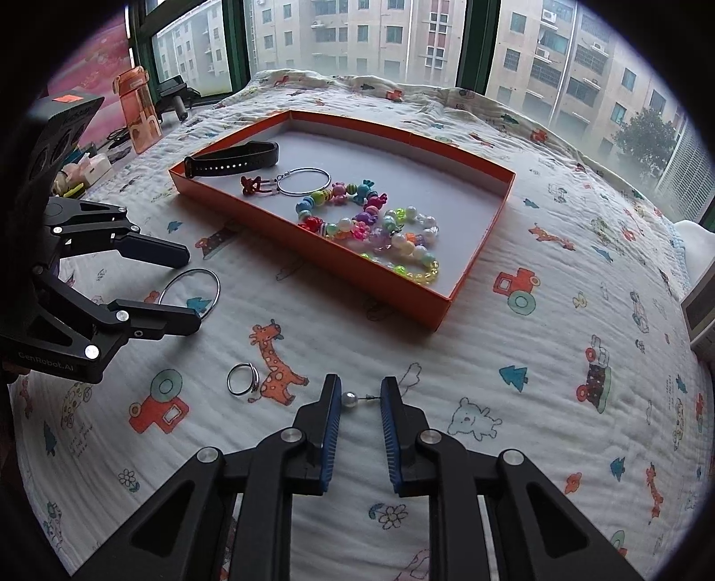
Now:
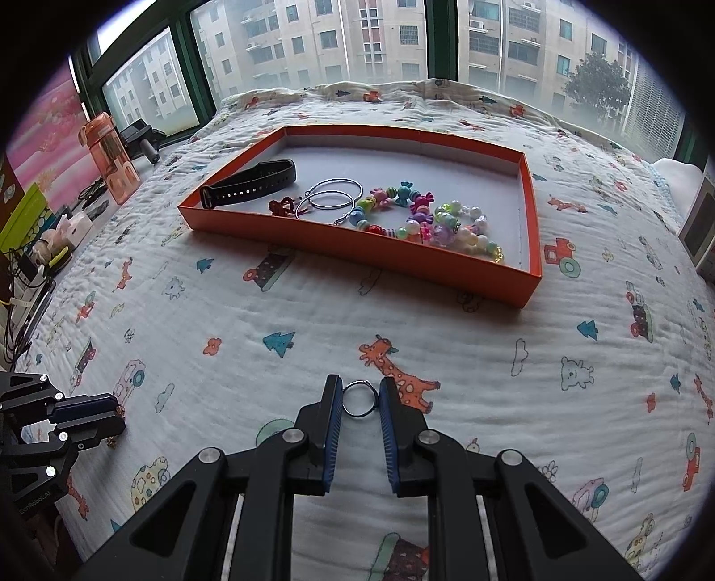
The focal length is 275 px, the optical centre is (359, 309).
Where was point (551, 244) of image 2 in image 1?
[510, 273]
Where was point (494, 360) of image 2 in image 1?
[376, 377]
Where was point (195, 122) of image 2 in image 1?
[229, 88]
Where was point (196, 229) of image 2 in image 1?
[181, 193]
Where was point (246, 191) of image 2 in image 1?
[226, 166]
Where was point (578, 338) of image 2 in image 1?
[495, 382]
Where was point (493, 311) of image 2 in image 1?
[398, 326]
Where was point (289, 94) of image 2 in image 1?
[317, 79]
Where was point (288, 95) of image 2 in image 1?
[316, 80]
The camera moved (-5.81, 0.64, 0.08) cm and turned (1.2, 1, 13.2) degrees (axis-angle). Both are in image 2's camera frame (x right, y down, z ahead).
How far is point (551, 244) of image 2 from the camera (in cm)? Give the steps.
In image 1: (510, 273)
Lens distortion: too large to triangulate
Depth ≈ 17.7 cm
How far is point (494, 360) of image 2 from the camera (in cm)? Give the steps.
In image 1: (376, 377)
Lens distortion: too large to triangulate
Depth ≈ 13.1 cm
